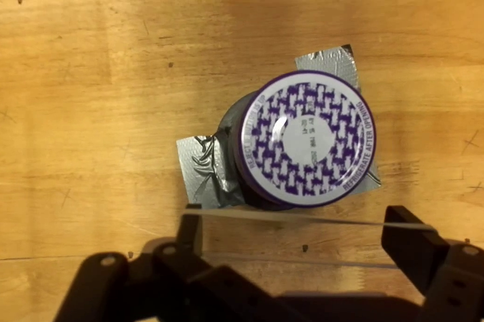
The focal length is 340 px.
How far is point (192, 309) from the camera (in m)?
0.094
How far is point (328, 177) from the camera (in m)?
0.162
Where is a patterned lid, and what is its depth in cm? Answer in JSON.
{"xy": [307, 129], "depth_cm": 16.2}
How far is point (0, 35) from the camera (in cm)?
29.9
